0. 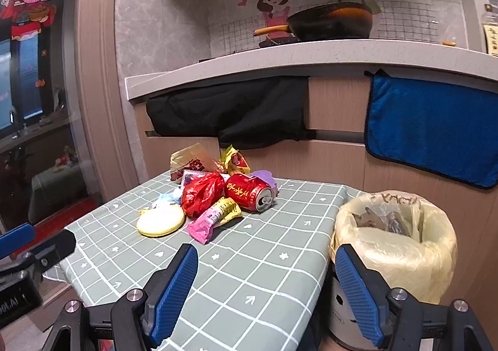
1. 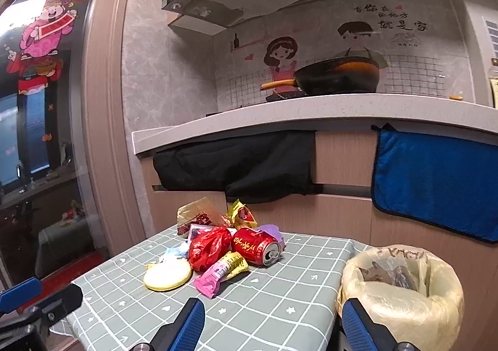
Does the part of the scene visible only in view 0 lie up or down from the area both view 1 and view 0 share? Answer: down
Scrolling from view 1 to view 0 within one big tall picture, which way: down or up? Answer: down
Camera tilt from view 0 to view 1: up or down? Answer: up
